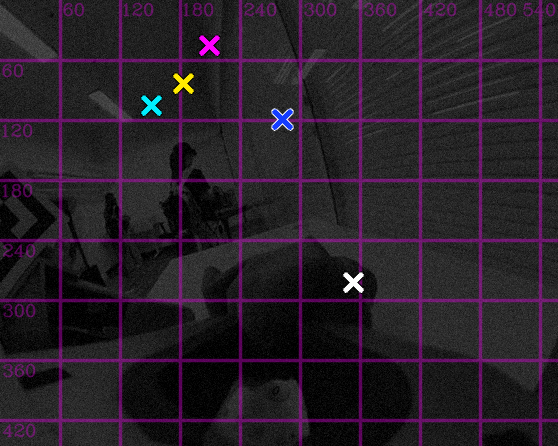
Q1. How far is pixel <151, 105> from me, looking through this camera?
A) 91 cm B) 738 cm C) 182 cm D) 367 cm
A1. D) 367 cm

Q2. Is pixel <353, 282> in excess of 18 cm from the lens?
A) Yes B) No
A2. B) No

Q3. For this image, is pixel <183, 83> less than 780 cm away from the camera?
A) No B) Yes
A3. B) Yes

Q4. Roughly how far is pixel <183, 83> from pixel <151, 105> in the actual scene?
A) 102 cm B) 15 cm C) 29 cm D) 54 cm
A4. A) 102 cm

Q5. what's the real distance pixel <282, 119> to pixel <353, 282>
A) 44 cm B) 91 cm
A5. B) 91 cm

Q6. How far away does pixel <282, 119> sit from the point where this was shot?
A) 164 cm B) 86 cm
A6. B) 86 cm

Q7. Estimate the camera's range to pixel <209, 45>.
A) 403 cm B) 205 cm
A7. B) 205 cm

